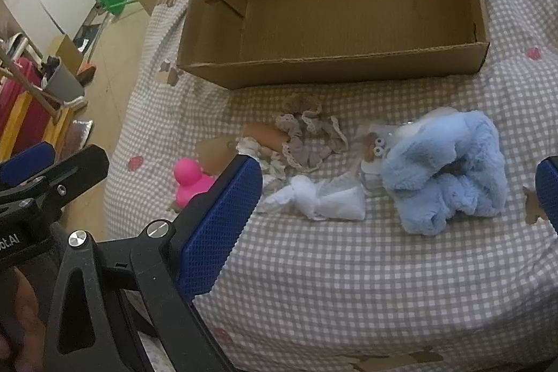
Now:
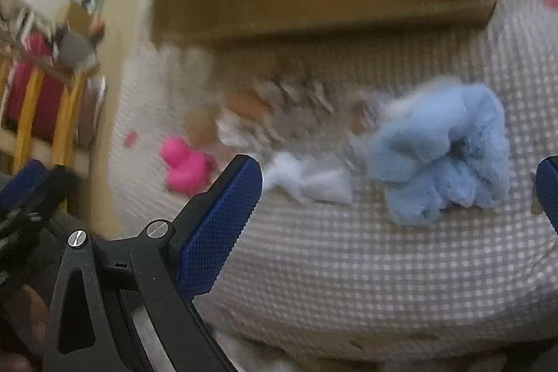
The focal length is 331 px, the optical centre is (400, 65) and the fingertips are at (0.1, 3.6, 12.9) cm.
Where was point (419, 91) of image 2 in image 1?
[426, 118]
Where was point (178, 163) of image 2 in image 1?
[187, 184]
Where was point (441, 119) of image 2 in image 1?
[448, 132]
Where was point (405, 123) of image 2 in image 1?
[418, 136]
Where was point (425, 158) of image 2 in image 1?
[436, 165]
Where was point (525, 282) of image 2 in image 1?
[527, 279]
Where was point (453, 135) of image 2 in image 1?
[458, 148]
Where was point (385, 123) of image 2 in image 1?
[398, 142]
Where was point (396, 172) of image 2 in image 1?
[409, 180]
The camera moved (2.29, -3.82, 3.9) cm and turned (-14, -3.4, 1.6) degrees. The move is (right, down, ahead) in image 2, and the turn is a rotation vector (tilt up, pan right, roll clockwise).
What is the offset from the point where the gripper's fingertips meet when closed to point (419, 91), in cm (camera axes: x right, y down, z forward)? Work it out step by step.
Match in image 1: (426, 118)
Lens distortion: small
Corrected for the turn = (426, 118) rotated by (14, 3.4, -1.6) degrees = (446, 36)
Parallax in y = 36 - 91 = -55 px
Pixels from centre = 36 - 65 = -29 px
Depth = (focal length · move down - pixels from centre · move ahead) / parallax = (331 · (-3.82) - (-29) · 3.9) / (-55) = (-1264.42 - (-113.1)) / (-55) = -1151.32 / (-55) = 20.9 cm
Right of the camera = (x - centre x) · depth / focal length = (419 - 400) · 20.9 / 331 = 1.2 cm
Down from the camera = (y - centre y) · depth / focal length = (91 - 65) · 20.9 / 331 = 1.6 cm
Offset = (right, down, depth) - fingertips = (1.2, 1.6, 20.9) - (0.1, 3.6, 12.9) = (1.1, -2.0, 8.0) cm
Would closing now pinch that exact spot? no
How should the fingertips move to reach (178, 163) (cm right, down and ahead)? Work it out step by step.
Match in image 1: (187, 184)
Lens distortion: too large to triangulate
Depth by eye ≈ 23.8 cm
Right of the camera ≈ -20.0 cm
Down from the camera ≈ 8.8 cm
Offset = (right, down, depth) - fingertips = (-20.0, 8.8, 23.8) - (0.1, 3.6, 12.9) = (-20.1, 5.2, 10.9) cm
Would closing now pinch that exact spot? no
